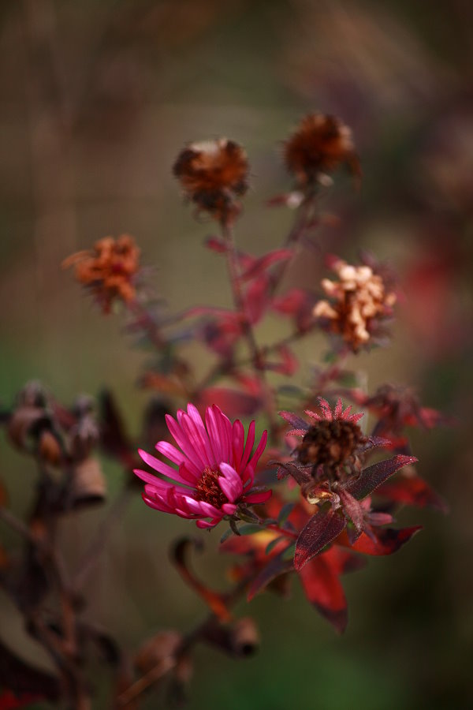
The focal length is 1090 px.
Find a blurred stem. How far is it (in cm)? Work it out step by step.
Position in the image: (248, 328)
Edges: (223, 222), (275, 440)
Apparent size = sqrt((275 - 223)^2 + (440 - 222)^2) = 224 px
Real size: about 5.7 cm
Distance from the camera = focal length * real size / apparent size = 1090 * 5.7 / 224 = 27.7 cm
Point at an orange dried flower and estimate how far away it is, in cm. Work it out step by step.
Position in the image: (355, 303)
Edges: (351, 349), (359, 266)
Apparent size = sqrt((359 - 351)^2 + (349 - 266)^2) = 83 px
Real size: about 2.0 cm
Distance from the camera = focal length * real size / apparent size = 1090 * 2.0 / 83 = 26.3 cm
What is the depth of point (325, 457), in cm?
21.1
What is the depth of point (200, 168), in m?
0.262
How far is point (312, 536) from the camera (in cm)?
21.8
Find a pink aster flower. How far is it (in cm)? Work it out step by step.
Position in the image: (203, 467)
Edges: (148, 505), (266, 432)
Apparent size = sqrt((266 - 148)^2 + (505 - 432)^2) = 139 px
Real size: about 2.8 cm
Distance from the camera = focal length * real size / apparent size = 1090 * 2.8 / 139 = 22.0 cm
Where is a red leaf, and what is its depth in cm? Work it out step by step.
Position in the image: (381, 541)
Edges: (337, 543), (421, 528)
Apparent size = sqrt((421 - 337)^2 + (543 - 528)^2) = 85 px
Real size: about 1.8 cm
Distance from the camera = focal length * real size / apparent size = 1090 * 1.8 / 85 = 23.1 cm
